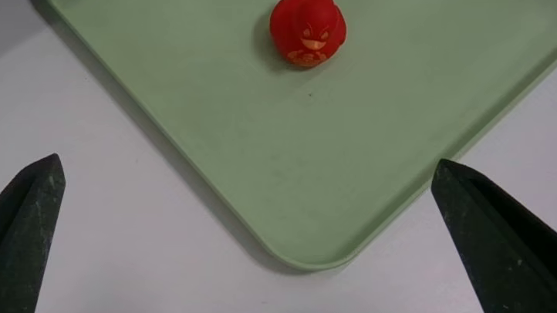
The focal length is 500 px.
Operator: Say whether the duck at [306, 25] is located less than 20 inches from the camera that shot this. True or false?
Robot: true
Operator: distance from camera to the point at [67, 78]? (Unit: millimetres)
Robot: about 290 millimetres
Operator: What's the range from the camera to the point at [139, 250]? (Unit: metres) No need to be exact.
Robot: about 0.26 metres
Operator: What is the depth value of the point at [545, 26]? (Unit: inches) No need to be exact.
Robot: about 15 inches
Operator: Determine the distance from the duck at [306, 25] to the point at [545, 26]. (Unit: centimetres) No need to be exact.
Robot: about 18 centimetres
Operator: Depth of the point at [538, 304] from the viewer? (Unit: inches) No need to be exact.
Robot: about 4 inches
